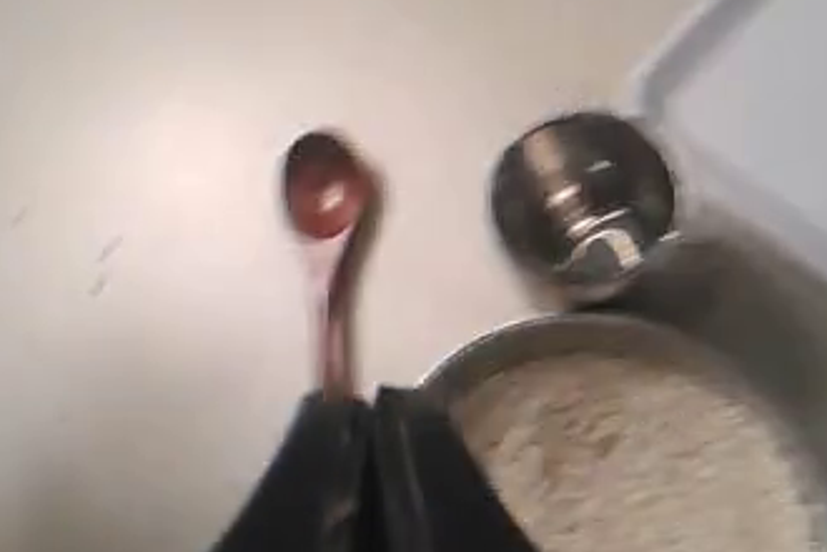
(1) After a quarter turn counterclockwise, is the cup at (585,199) above or below the spoon at (327,199)?
Solution: above
(2) For a grab at the centre of this view, which way would the grab be too far relative to the cup at (585,199), right or left?
Solution: left
(3) Which side edge of the image is the bowl at (647,327) not close to, left or right?
Solution: left
